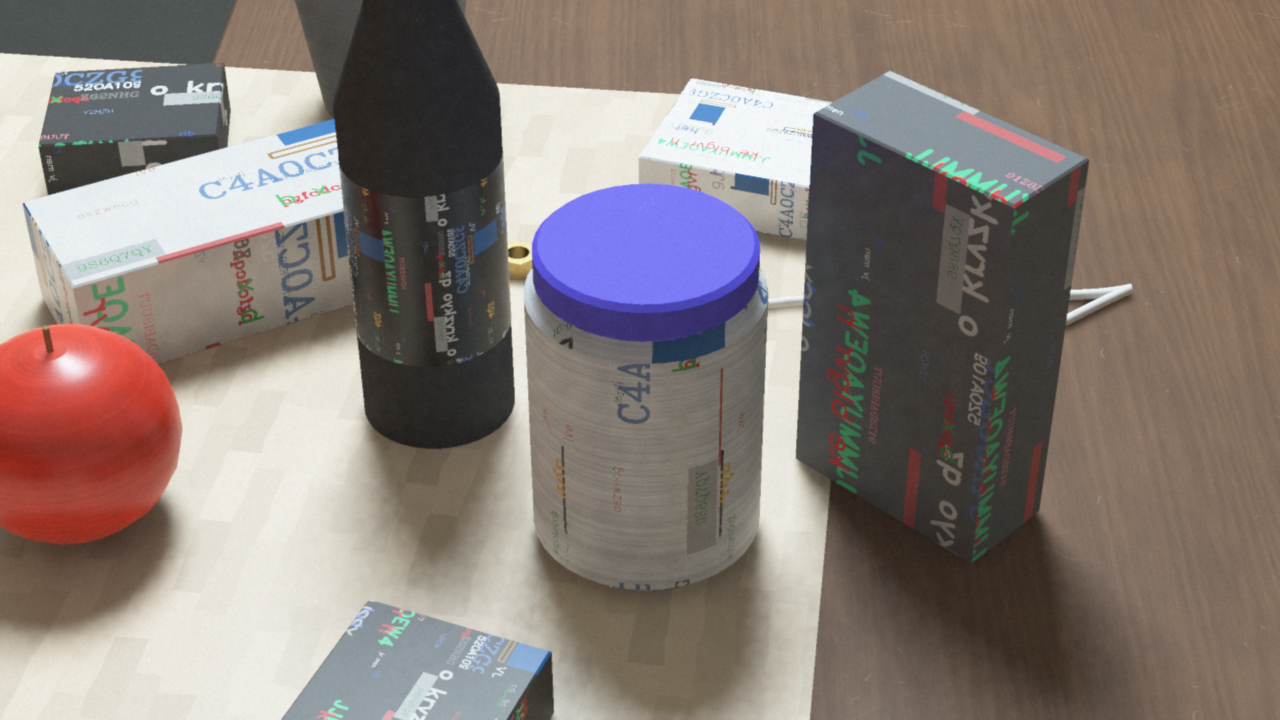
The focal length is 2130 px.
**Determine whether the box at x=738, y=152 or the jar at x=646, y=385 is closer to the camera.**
the jar

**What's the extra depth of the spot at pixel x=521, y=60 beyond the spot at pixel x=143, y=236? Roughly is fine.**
215mm

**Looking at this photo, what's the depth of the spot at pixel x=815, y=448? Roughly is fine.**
804mm

